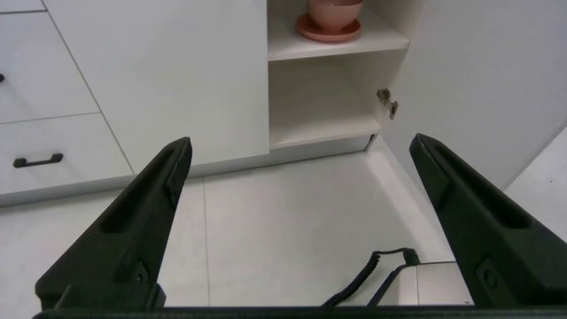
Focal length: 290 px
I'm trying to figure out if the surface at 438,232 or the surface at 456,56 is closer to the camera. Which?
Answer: The surface at 456,56
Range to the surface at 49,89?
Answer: 57 cm
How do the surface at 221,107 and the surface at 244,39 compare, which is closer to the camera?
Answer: The surface at 244,39
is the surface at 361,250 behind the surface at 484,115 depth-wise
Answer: Yes
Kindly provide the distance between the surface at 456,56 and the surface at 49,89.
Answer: 84 cm
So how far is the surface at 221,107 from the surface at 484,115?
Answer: 57 cm
